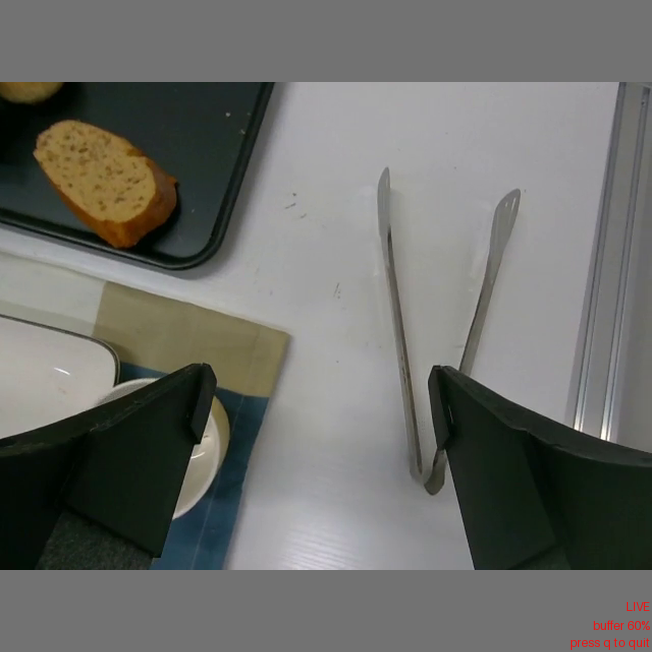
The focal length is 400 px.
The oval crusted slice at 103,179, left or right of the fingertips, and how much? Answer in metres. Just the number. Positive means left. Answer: +0.176
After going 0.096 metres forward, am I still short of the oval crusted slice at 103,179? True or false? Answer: True
